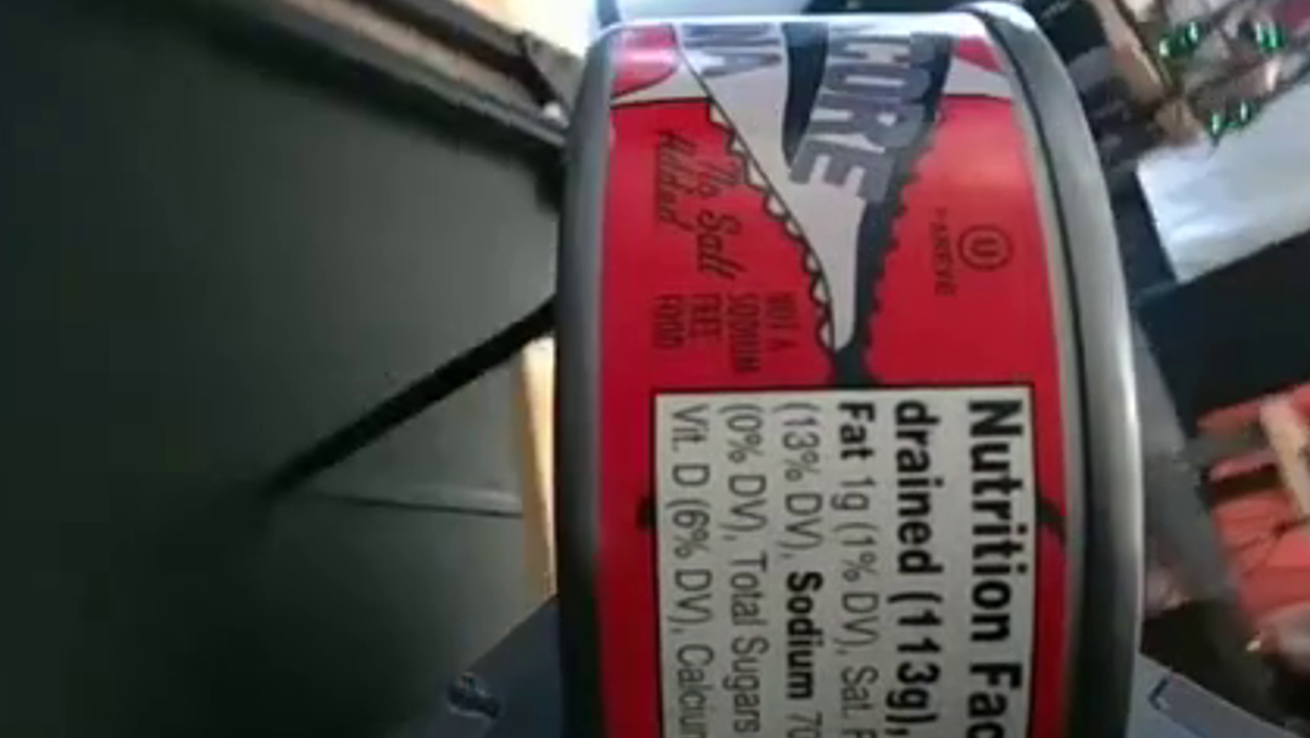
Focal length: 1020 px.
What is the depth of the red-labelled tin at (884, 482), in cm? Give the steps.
Real size ≈ 3.8 cm
Endpoints: (558, 491), (1140, 476)
Apparent size = √((1140 - 558)² + (491 - 476)²) = 582 px
Depth = focal length · real size / apparent size = 1020 · 3.8 / 582 = 6.7 cm
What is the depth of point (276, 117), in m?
0.479
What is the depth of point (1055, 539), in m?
0.064
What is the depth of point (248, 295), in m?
0.433
